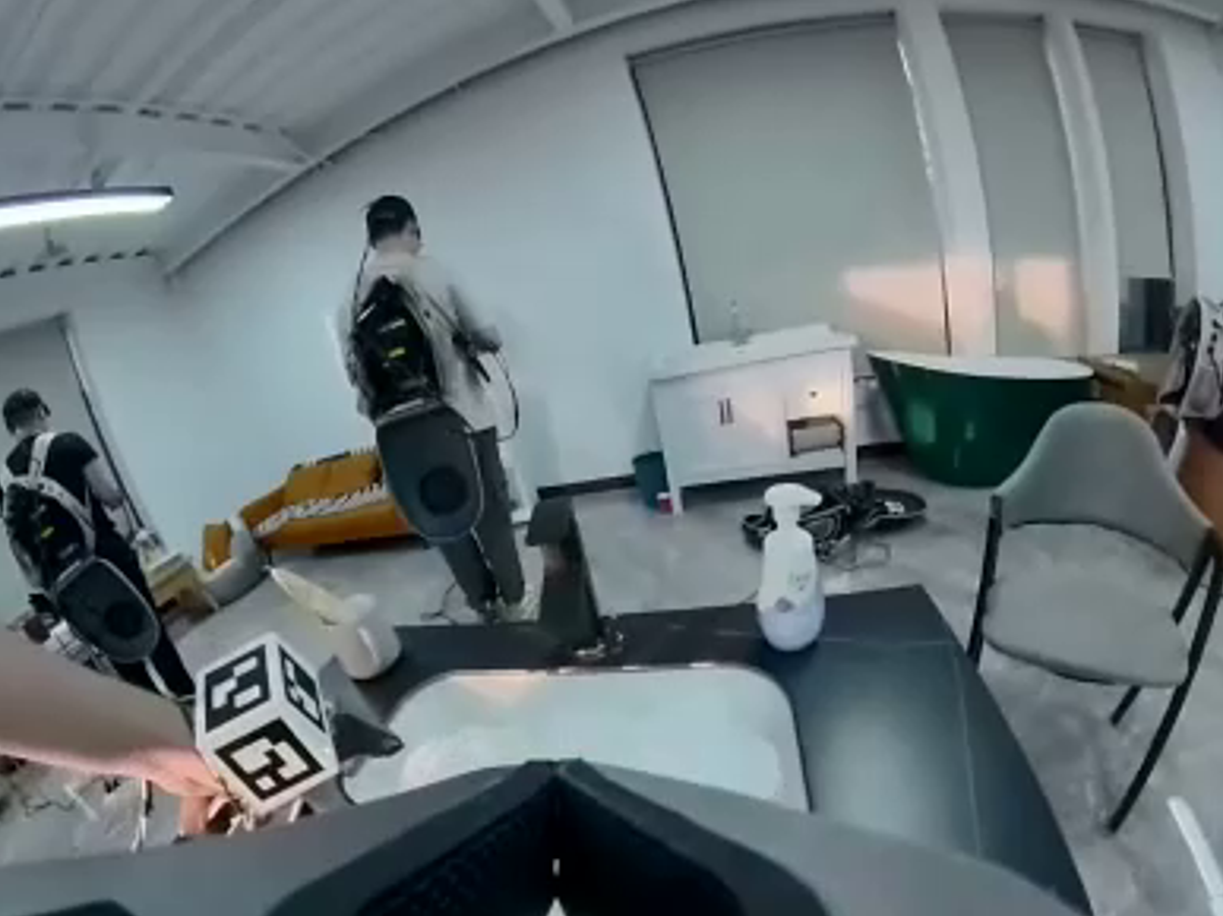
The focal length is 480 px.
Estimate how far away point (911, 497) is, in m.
1.848
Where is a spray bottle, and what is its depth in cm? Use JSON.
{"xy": [788, 592], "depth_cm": 42.9}
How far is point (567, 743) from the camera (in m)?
0.462
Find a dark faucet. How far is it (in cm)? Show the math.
Pixel: (570, 620)
Endpoints: (537, 505), (588, 661)
Size in pixels = sqrt((588 - 537)^2 + (661 - 505)^2) = 164 px
True size: about 19.5 cm
Distance from the camera = focal length * true size / size in pixels = 480 * 19.5 / 164 = 57.1 cm
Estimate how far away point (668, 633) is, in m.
0.556
